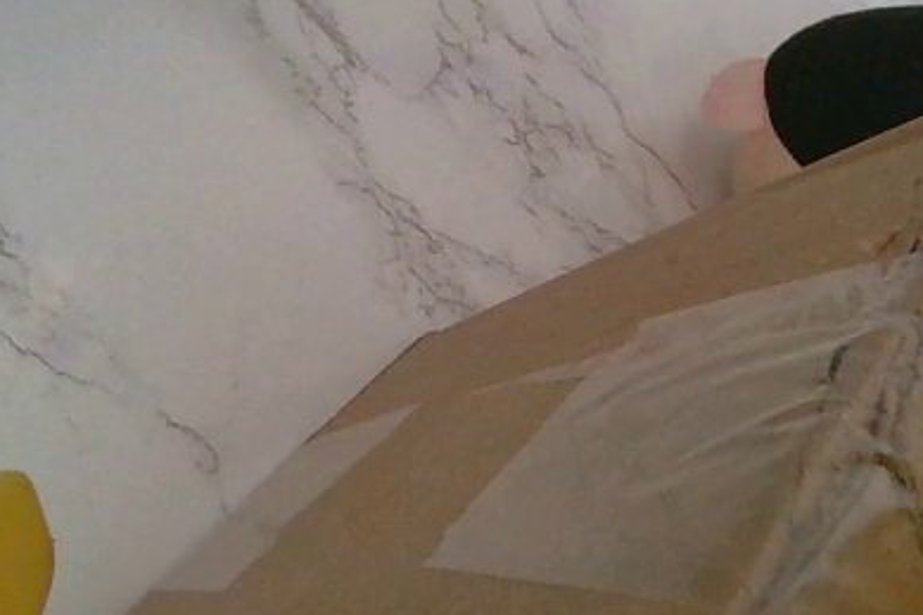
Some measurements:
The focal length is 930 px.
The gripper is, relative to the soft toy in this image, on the left.
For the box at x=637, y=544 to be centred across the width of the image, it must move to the left.
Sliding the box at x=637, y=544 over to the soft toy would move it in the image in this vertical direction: up.
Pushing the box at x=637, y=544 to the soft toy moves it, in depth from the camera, farther
